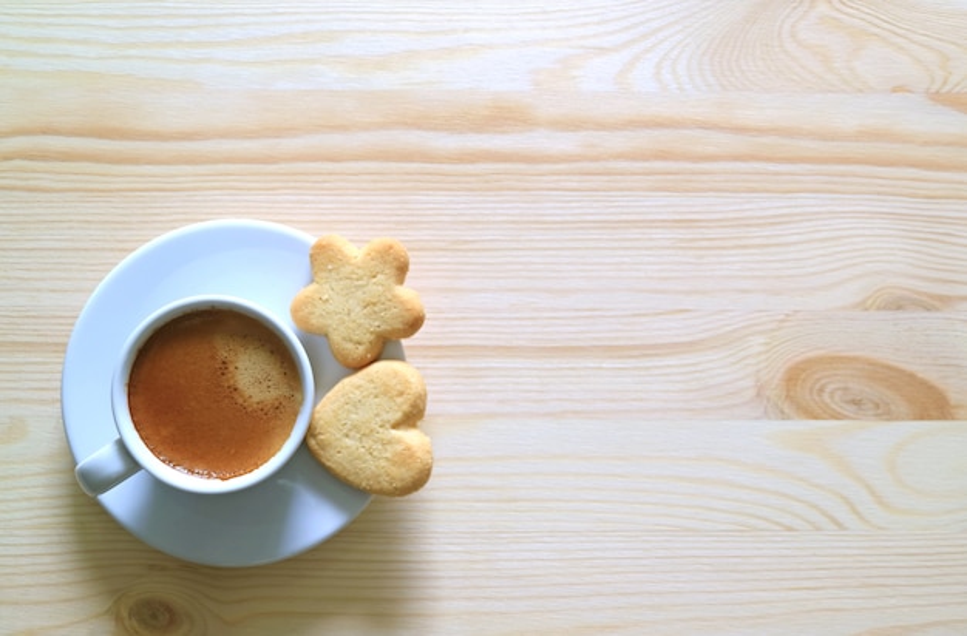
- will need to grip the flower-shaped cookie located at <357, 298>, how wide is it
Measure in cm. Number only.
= 5.1
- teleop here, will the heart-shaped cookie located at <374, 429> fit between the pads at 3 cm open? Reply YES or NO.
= NO.
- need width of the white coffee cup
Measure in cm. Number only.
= 7.2
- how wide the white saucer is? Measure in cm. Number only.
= 13.7
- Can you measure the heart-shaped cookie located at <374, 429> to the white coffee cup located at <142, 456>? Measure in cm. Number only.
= 8.8
